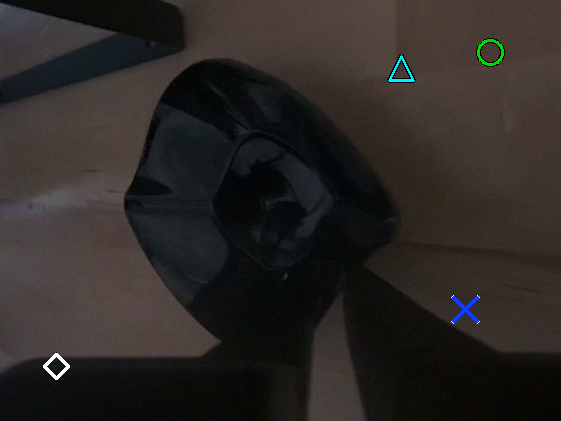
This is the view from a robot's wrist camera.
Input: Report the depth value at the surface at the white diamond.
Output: approx. 3.6 cm
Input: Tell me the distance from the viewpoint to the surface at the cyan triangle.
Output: approx. 10.4 cm
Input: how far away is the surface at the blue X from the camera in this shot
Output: approx. 10.3 cm
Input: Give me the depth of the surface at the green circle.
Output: approx. 9.1 cm
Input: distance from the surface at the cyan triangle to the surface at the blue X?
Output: approx. 6.9 cm
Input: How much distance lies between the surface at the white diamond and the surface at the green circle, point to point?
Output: approx. 10.5 cm
